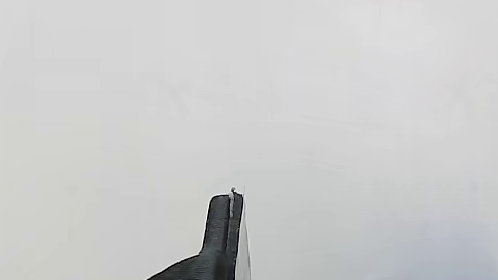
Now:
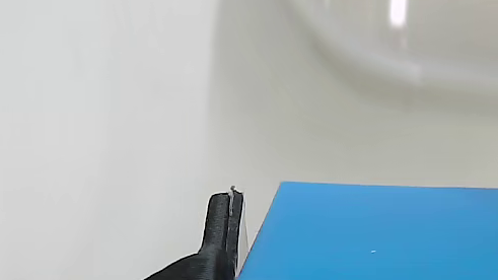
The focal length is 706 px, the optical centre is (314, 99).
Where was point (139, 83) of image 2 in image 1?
out of view
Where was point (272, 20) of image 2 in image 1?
out of view
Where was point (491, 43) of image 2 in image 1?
out of view
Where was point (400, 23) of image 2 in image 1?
out of view
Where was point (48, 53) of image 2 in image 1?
out of view
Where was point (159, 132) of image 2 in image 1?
out of view
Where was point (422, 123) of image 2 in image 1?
out of view
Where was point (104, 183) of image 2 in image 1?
out of view
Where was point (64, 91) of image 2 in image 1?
out of view
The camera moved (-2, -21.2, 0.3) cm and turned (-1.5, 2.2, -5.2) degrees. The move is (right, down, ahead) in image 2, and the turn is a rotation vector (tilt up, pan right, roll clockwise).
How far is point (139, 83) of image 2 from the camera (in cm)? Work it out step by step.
In image 1: out of view, so can't triangulate
Depth by eye ≈ 30.4 cm
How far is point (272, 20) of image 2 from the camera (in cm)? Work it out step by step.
In image 1: out of view, so can't triangulate
Depth by eye ≈ 31.7 cm
